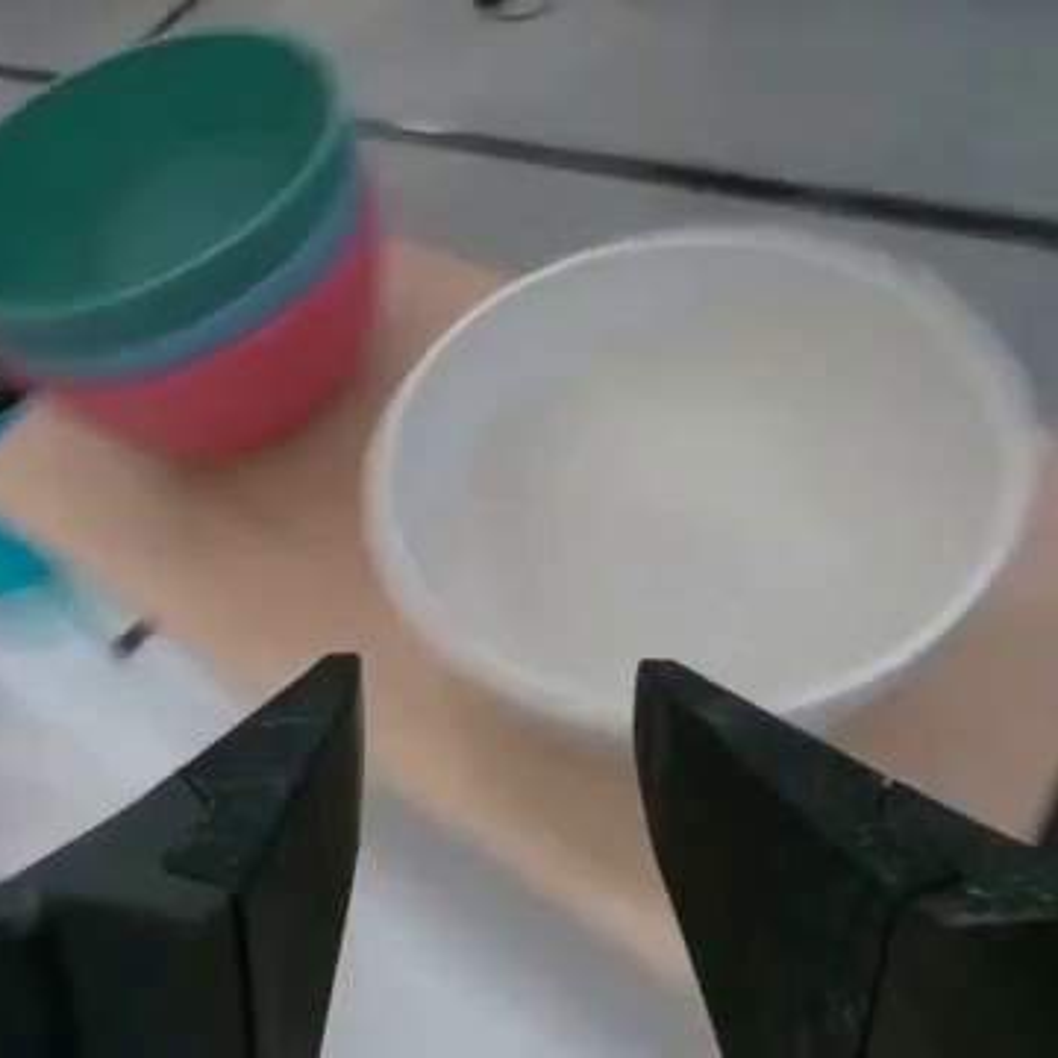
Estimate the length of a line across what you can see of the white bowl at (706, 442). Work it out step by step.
Actual size ≈ 15.3 cm
Edge pixels: (370, 497), (1036, 465)
Size in pixels = √((1036 − 370)² + (497 − 465)²) = 667 px
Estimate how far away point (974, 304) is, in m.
1.50
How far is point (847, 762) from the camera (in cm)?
7.7
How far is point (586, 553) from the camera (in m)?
0.27
